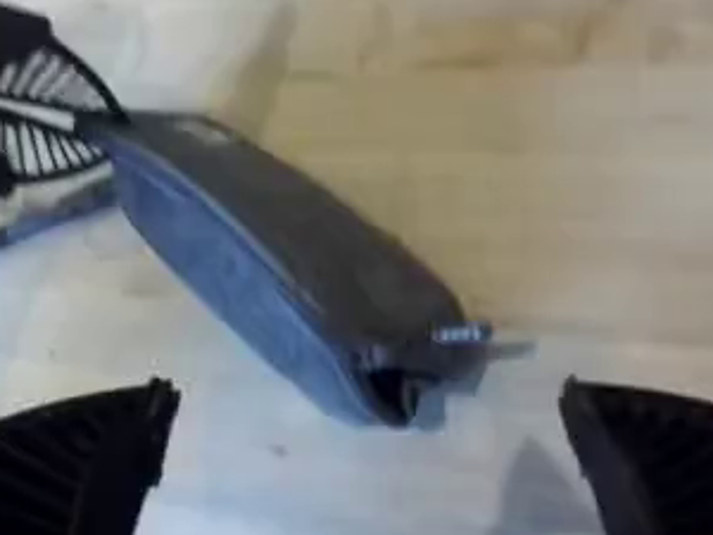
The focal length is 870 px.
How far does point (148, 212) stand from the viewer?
1.444ft

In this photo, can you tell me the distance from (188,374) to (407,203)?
6.16 inches

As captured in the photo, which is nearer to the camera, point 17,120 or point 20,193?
point 17,120

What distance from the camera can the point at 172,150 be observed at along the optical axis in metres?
0.410

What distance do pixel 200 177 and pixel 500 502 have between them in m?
0.205

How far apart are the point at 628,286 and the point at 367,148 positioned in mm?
160

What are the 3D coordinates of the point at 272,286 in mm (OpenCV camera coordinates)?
(-36, 8, 374)

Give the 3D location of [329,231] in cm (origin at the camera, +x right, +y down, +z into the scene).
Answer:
(-1.3, -1.6, 40.8)

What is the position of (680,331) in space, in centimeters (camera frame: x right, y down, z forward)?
(14.6, 2.9, 39.0)

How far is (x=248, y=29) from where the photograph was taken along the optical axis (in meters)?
0.532

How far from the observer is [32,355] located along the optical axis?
0.538 metres

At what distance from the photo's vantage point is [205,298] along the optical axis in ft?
1.476

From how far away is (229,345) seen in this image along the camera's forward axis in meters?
0.483

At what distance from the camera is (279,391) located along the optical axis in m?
0.464

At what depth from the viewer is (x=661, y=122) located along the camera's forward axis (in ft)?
1.371

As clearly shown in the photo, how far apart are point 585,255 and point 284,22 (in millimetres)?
232

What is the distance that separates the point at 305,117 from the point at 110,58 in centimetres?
15.7

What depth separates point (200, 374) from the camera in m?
0.486

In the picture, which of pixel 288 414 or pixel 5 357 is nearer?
pixel 288 414

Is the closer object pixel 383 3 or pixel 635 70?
pixel 635 70

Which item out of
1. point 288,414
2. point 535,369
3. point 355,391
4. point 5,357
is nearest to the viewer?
point 355,391

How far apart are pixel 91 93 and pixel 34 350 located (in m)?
0.185

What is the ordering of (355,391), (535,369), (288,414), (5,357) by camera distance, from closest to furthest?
1. (355,391)
2. (535,369)
3. (288,414)
4. (5,357)
